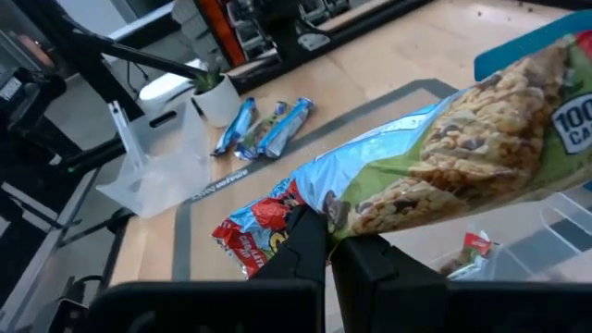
**Pick the nearer of the spot at pixel (413,239) and the spot at pixel (474,30).**
spot at pixel (413,239)

**Based on this photo, what's the distance between the spot at pixel (561,24) and the spot at pixel (474,30)? In metres, please. Leave out the unit.**
0.202

**At what distance from the camera does the spot at pixel (419,31) appear? In metres, please. Leave out the unit.**
0.566

**Is it the case that the spot at pixel (561,24) is closer to the camera than the spot at pixel (469,54)?**
Yep

**the depth at the spot at pixel (166,171)? In metres, please. Leave out the unit.**
0.424

**what depth is the spot at pixel (34,228) at
In metres, please. Leave out the unit.**
2.104

**How far are the spot at pixel (34,228) and the spot at pixel (469,54) from each other? In metres, please. Leave out the unit.**
2.766

